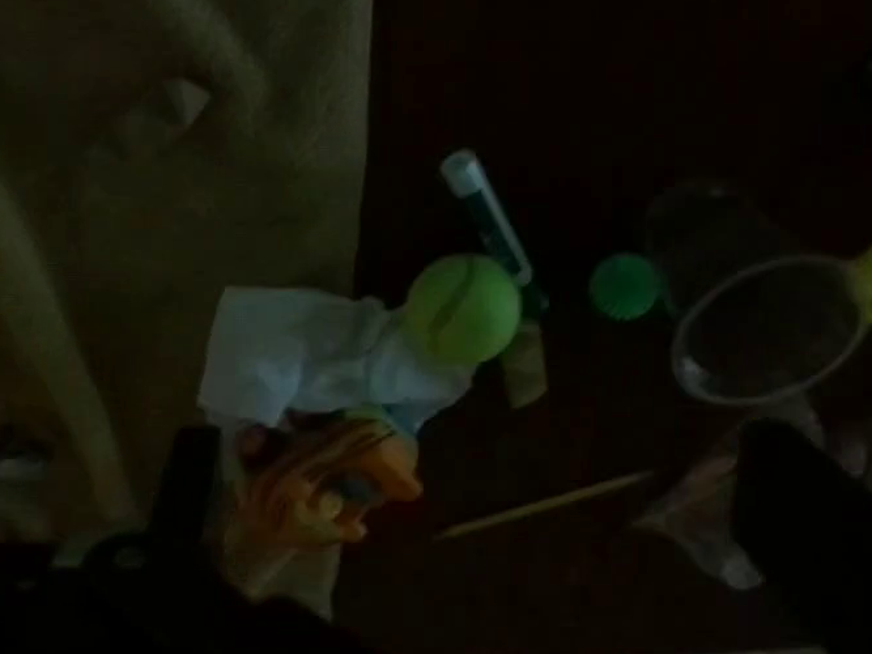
the green tennis ball width estimate (inches): 2.6
foreground pick, the green tennis ball vs the toy: green tennis ball
direct distance the green tennis ball at (463, 309)–the toy at (327, 484) (inches): 5.9
viewer distance to the marker (inches): 20.3
